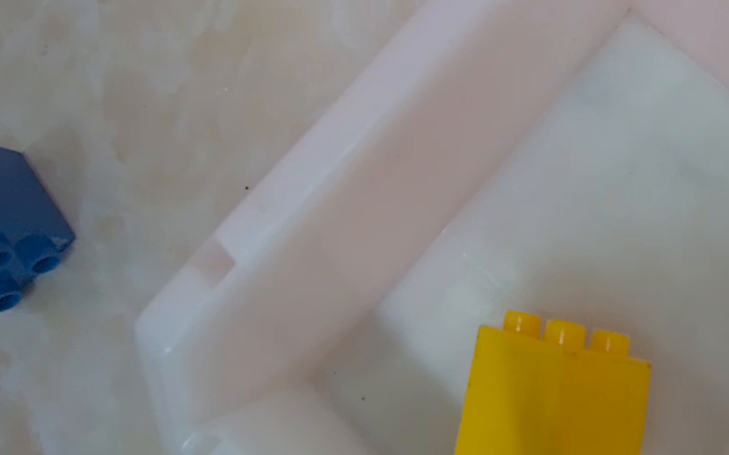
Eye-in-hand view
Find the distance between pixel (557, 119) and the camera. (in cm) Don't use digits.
Seventeen centimetres

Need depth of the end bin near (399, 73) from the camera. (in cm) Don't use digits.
Eleven centimetres

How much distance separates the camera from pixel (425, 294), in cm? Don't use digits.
Eighteen centimetres

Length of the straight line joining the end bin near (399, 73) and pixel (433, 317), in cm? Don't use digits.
Nine centimetres

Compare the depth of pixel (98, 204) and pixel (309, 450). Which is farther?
Pixel (98, 204)

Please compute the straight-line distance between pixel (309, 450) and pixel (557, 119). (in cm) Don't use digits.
Eleven centimetres

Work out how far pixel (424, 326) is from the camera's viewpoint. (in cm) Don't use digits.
Eighteen centimetres

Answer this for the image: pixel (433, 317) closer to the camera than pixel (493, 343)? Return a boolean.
False

